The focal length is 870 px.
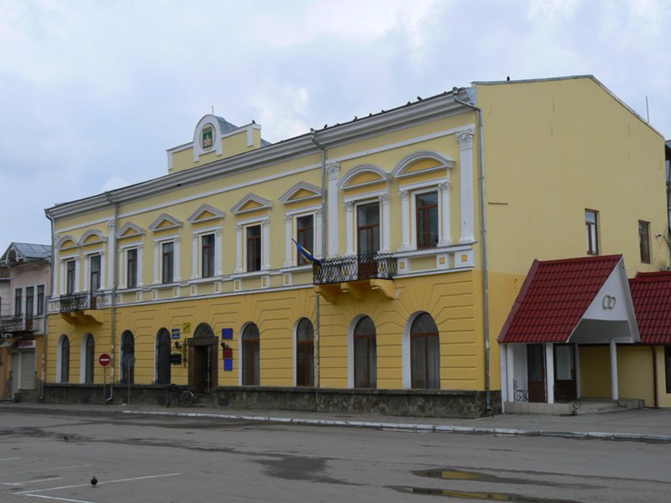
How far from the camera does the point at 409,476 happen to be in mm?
12727

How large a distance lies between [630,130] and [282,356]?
14869 mm

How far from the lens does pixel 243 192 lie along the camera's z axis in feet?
107

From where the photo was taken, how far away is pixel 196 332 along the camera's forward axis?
3419 cm

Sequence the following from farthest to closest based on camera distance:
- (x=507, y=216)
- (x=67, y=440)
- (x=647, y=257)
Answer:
(x=647, y=257), (x=507, y=216), (x=67, y=440)

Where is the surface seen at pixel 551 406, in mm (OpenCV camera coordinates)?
(5894, 4232, 23703)

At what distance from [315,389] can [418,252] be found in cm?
619

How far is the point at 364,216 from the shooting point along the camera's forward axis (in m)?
28.1

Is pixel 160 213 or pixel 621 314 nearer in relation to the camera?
pixel 621 314

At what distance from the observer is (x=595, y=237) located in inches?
1142

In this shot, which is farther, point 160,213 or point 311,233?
point 160,213

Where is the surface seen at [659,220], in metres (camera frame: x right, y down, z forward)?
(12.17, -1.17, 32.56)

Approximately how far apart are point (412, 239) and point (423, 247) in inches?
17.4

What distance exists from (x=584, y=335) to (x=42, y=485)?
18.9 meters

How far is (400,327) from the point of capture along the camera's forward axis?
2622cm

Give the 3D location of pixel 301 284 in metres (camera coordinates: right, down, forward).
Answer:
(-1.16, 1.12, 29.78)

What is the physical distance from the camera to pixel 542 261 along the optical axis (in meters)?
26.2

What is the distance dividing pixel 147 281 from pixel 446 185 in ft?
53.9

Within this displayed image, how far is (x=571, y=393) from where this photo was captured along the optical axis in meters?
27.5

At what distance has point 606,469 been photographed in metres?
13.2

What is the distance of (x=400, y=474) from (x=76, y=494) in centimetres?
460

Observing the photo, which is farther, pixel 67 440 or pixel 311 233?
pixel 311 233

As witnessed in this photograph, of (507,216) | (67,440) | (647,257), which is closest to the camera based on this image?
(67,440)
